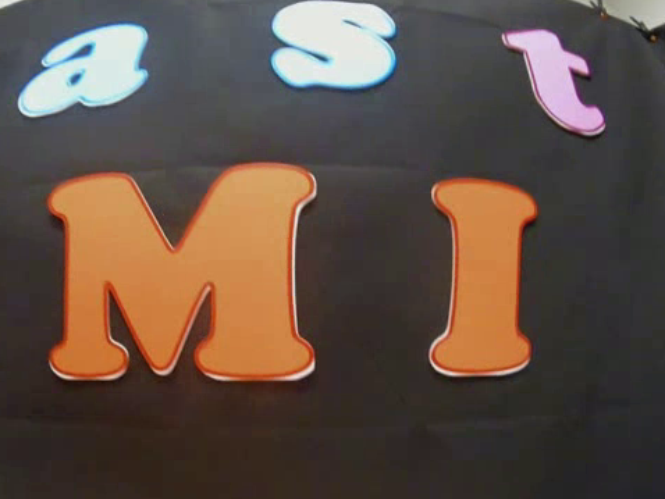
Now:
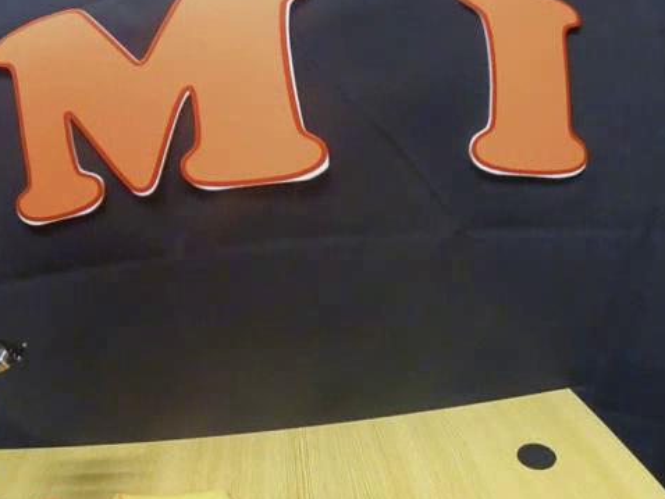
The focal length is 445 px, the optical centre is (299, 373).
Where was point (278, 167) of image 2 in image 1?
[273, 366]
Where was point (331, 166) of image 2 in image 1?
[316, 367]
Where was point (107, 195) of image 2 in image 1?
[130, 367]
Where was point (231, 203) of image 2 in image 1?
[232, 391]
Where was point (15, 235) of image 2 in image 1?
[43, 381]
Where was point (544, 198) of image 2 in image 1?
[493, 391]
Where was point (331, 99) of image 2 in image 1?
[323, 303]
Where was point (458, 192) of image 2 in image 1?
[419, 391]
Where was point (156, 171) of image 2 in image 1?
[174, 355]
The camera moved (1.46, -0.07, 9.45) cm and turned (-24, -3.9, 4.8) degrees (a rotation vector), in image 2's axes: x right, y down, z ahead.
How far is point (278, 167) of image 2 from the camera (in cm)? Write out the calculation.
Match in image 1: (273, 366)
Lens distortion: too large to triangulate
Estimated depth: about 39.8 cm
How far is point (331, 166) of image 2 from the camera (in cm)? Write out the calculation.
Match in image 1: (316, 367)
Lens distortion: too large to triangulate
Estimated depth: about 40.3 cm
